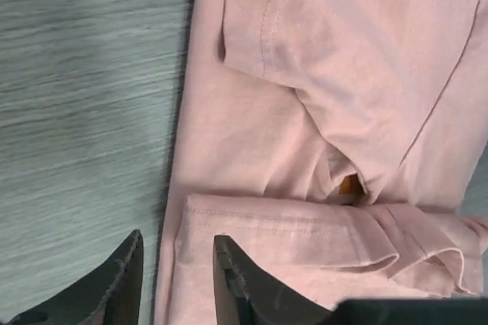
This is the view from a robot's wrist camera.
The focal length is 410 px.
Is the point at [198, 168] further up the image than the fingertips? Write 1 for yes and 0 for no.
1.
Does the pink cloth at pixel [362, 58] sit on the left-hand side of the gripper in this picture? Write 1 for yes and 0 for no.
0
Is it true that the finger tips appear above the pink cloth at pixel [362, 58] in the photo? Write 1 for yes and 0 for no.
0.
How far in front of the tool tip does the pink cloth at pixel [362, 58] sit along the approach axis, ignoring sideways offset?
About 93 millimeters.
